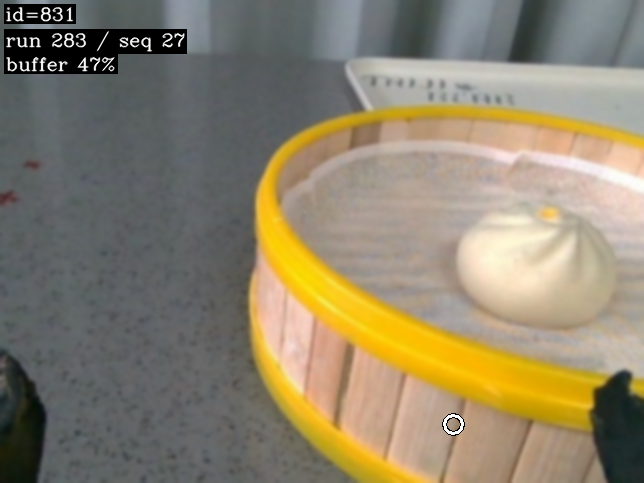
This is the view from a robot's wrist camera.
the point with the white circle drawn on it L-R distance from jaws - right by 5 centimetres
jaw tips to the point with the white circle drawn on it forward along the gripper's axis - 6 centimetres
